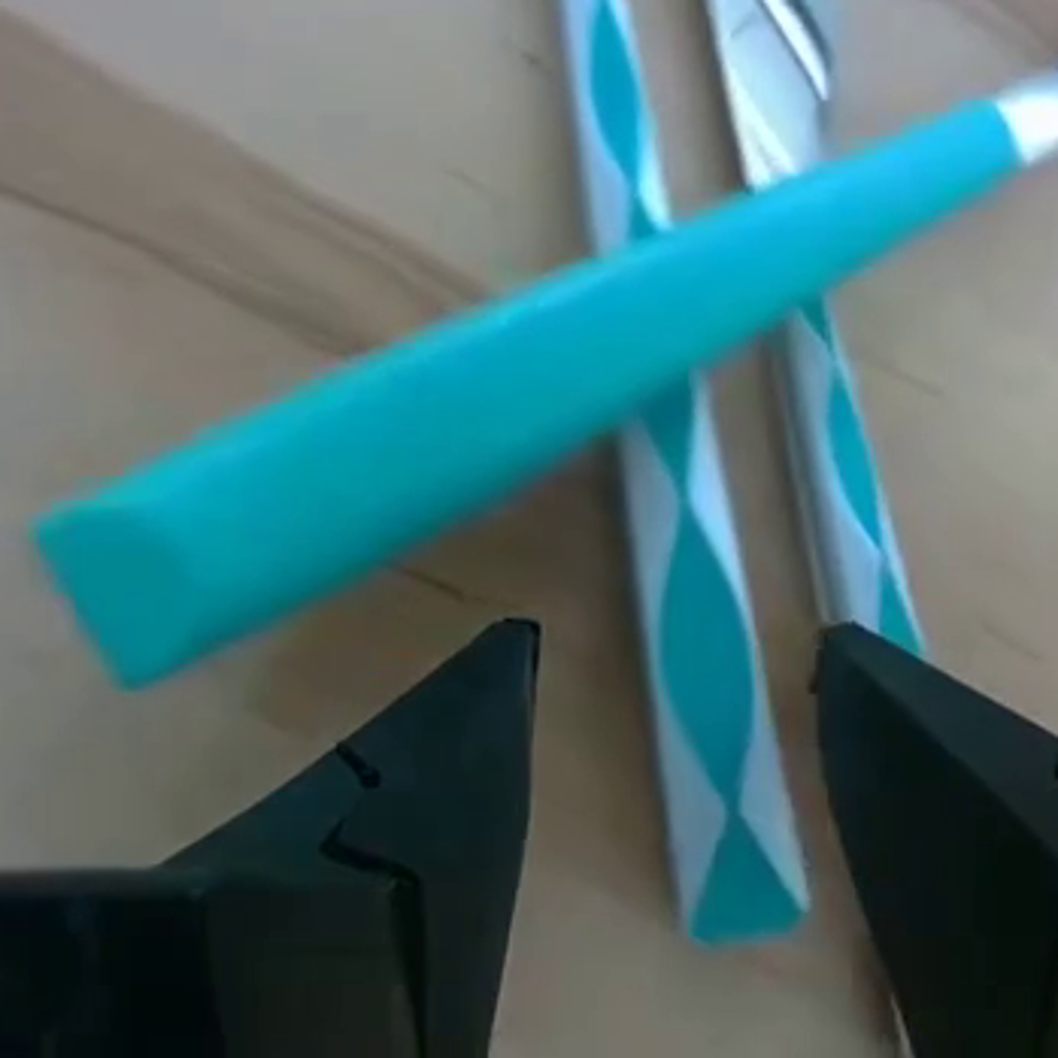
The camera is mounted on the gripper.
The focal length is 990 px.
Q: If the arms must not cross, with one working from the image's left and the other from its right, which object goes to the right arm, the striped handle seen at (726, 801) or the teal spoon handle seen at (316, 483)?
A: the striped handle
Q: Would the striped handle seen at (726, 801) be left of centre in a horizontally flipped copy of this image?
A: yes
Q: Would taping a card over the right half of the image leave the teal spoon handle seen at (316, 483) mostly uncovered?
A: yes
